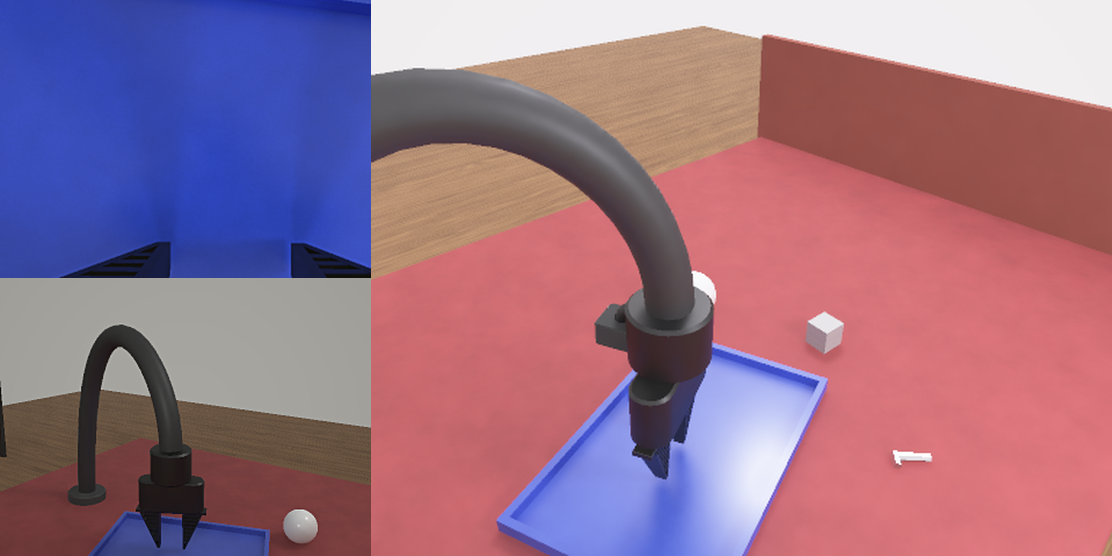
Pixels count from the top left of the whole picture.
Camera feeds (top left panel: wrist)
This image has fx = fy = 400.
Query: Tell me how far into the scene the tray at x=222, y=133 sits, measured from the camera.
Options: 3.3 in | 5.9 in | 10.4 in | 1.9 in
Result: 5.9 in
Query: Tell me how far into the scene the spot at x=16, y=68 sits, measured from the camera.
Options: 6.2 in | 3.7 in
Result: 6.2 in
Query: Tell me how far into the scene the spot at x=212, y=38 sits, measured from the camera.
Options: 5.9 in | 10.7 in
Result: 5.9 in
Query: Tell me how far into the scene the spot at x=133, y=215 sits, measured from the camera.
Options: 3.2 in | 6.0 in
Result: 6.0 in
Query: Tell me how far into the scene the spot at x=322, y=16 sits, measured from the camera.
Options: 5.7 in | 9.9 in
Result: 5.7 in
